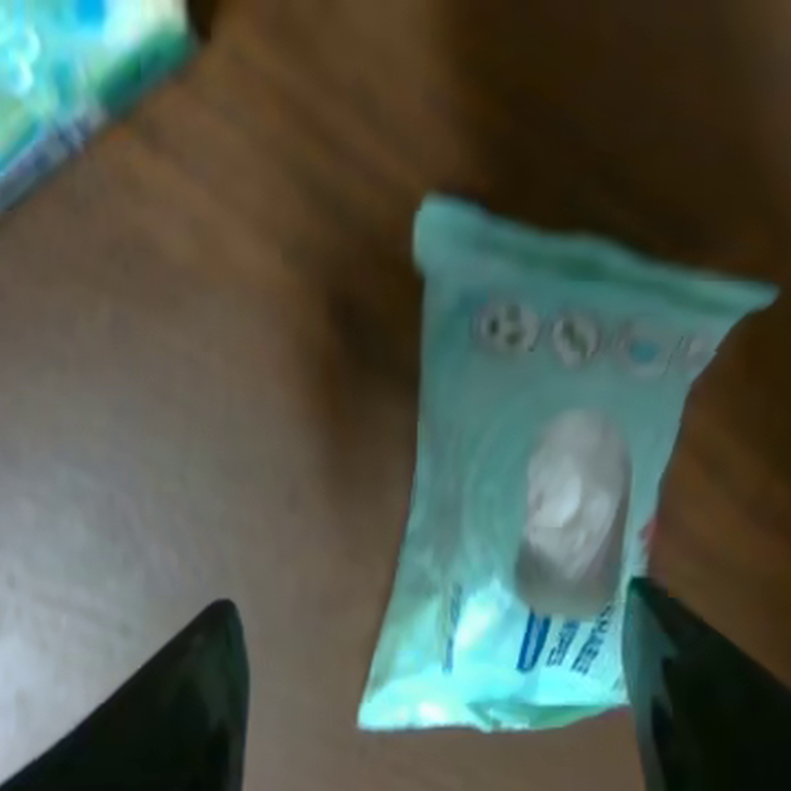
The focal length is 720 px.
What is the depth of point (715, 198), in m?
0.198
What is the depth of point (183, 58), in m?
0.152
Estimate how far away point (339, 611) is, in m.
0.178
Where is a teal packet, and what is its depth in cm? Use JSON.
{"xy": [576, 330], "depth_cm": 15.7}
